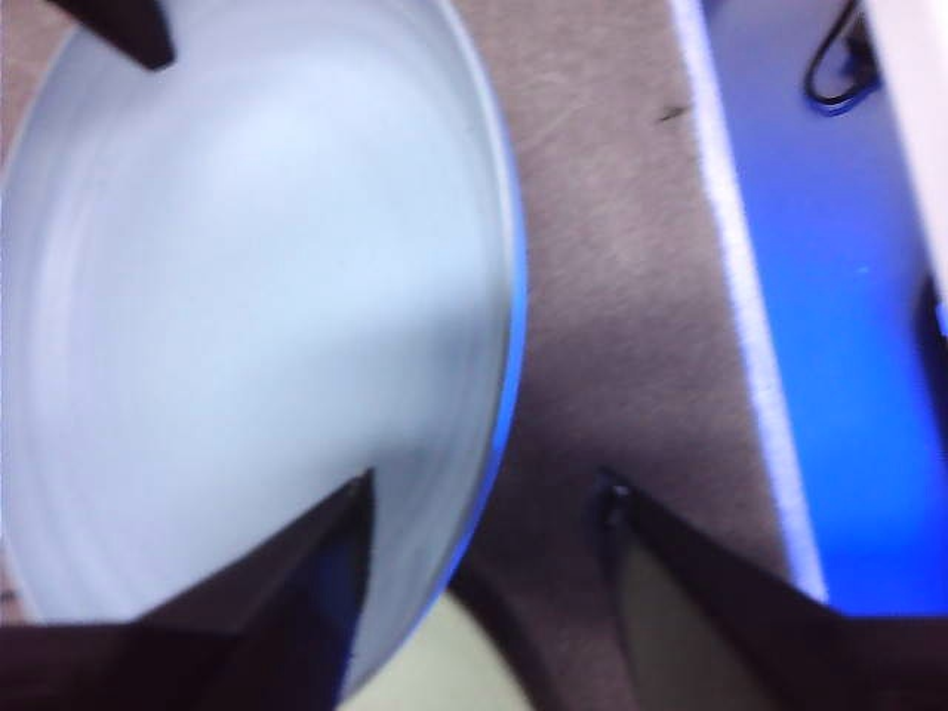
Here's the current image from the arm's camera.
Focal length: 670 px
How far across, left or right, is the plate at x=264, y=277 from the jaws?
[a] left by 3 inches
[b] right by 3 inches
Answer: a
Up or down, in the image from the gripper's camera, to point the fingers at the plate at x=264, y=277?
[a] up
[b] down
Answer: a
what's the forward distance to the plate at x=264, y=277 from the fingertips along the approach axis
[a] 4 inches
[b] 7 inches
Answer: a
